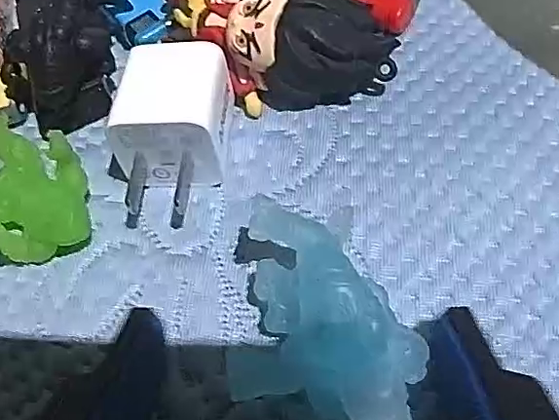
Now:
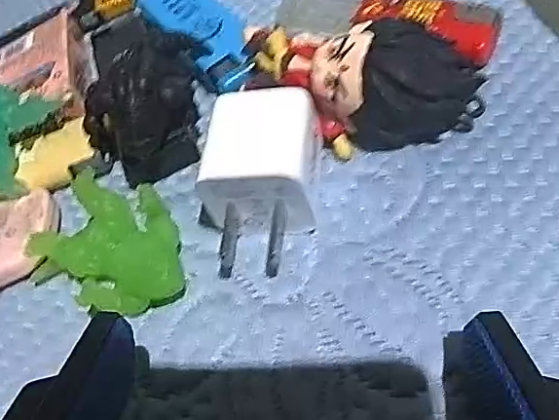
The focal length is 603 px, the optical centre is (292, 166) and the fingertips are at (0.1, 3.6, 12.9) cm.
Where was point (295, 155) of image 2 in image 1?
[204, 108]
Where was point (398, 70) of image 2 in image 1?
[312, 30]
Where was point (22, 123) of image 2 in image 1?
out of view
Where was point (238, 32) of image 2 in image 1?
out of view
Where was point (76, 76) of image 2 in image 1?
out of view
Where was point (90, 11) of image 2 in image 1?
out of view
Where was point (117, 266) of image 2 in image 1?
[25, 213]
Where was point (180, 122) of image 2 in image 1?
[95, 73]
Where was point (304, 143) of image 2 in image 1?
[214, 98]
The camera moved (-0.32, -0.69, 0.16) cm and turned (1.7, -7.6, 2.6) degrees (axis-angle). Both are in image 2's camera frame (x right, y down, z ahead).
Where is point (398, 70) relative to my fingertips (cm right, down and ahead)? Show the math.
Match in image 1: (312, 30)
Lens distortion: small
Corrected for the turn = (312, 30) rotated by (-1.7, 7.6, -2.6) degrees = (387, 45)
Shift in y = 45 - 70 = -25 px
Pixels from centre = 45 - 166 = -121 px
Depth = (focal length * move down - pixels from centre * move ahead) / shift = (603 * (-0.69) - (-121) * 0.16) / (-25) = (-416.07 - (-19.36)) / (-25) = -396.71 / (-25) = 15.9 cm
Right of the camera = (x - centre x) * depth / focal length = (398 - 292) * 15.9 / 603 = 2.8 cm
Down from the camera = (y - centre y) * depth / focal length = (70 - 166) * 15.9 / 603 = -2.5 cm
Offset = (right, down, depth) - fingertips = (2.8, -2.5, 15.9) - (0.1, 3.6, 12.9) = (2.7, -6.1, 3.0) cm
Is that point where the fingertips would close? no
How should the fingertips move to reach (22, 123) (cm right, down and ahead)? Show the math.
Match in image 1: out of view, so can't triangulate
Estimated depth ~ 18.8 cm
Right of the camera ~ -9.1 cm
Down from the camera ~ -1.4 cm
Offset = (right, down, depth) - fingertips = (-9.1, -1.4, 18.8) - (0.1, 3.6, 12.9) = (-9.2, -5.0, 5.9) cm
Is that point where the fingertips would close? no
